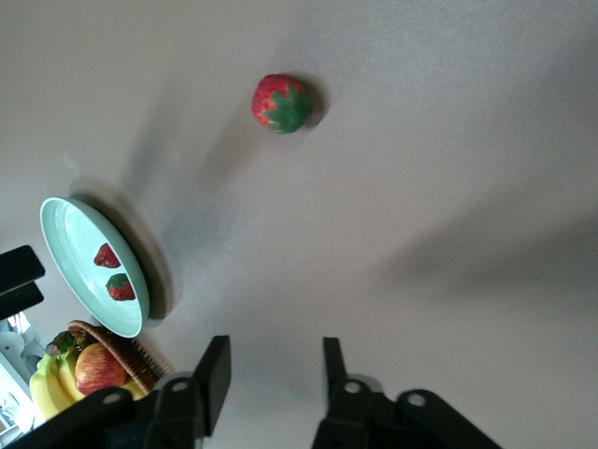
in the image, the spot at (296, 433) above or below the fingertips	below
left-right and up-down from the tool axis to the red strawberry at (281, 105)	right 0.1 centimeters / up 12.0 centimeters
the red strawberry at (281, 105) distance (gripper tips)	12.9 centimeters
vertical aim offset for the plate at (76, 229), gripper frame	up 2.1 centimeters
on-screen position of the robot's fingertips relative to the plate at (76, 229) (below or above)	below
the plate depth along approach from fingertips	29.5 centimeters
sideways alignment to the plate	left 27.0 centimeters
